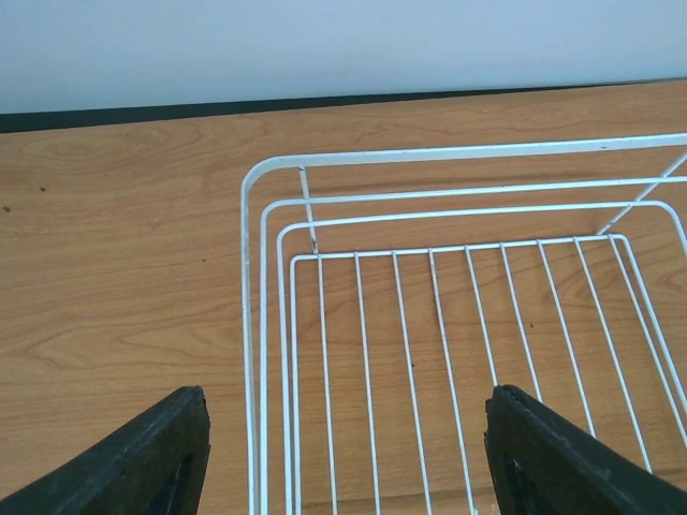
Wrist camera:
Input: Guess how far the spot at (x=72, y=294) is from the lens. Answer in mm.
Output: The spot at (x=72, y=294) sits about 328 mm away.
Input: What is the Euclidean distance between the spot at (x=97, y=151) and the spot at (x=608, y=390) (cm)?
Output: The distance is about 46.0 cm.
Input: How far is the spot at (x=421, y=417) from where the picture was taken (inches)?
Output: 11.9 in or so.
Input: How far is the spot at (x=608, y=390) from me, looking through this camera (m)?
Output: 0.308 m, roughly.
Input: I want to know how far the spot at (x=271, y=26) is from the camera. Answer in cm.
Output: Roughly 32.2 cm from the viewpoint.
